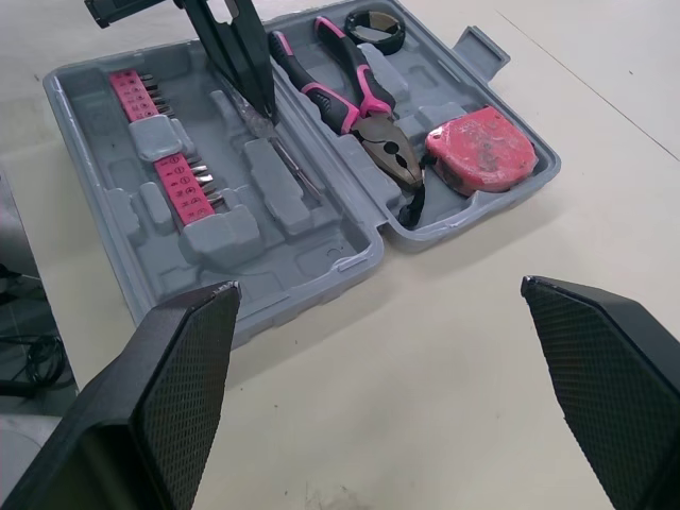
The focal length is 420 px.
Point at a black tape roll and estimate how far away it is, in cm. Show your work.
Position in the image: (376, 20)
Endpoints: (345, 18), (404, 40)
Size in pixels = √((404 - 345)² + (40 - 18)²) = 63 px
Real size ≈ 4.7 cm
Depth = focal length · real size / size in pixels = 420 · 4.7 / 63 = 31.3 cm
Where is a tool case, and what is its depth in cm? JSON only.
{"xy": [295, 249], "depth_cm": 21.2}
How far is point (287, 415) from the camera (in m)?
0.18
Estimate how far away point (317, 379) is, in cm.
18.8
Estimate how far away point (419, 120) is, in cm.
26.8
